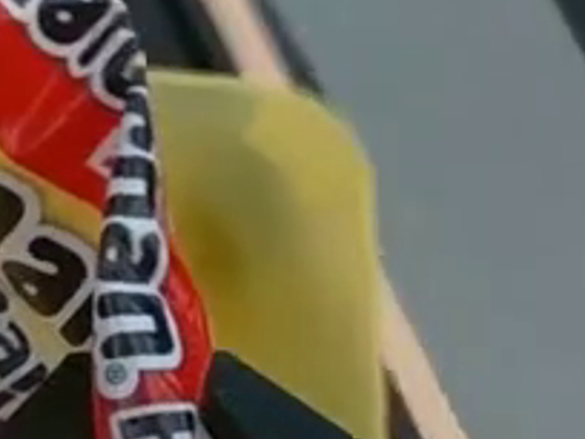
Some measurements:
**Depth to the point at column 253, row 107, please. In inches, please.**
6.8 inches from the camera.

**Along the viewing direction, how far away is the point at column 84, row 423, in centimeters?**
Approximately 8.1 centimeters.

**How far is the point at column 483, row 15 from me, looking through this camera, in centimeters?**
The camera is 140.4 centimeters from the point at column 483, row 15.

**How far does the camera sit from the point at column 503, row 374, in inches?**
49.6 inches.

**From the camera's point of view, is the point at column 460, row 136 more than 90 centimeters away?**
Yes.

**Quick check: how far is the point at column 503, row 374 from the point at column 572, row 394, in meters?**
That's roughly 0.097 meters.

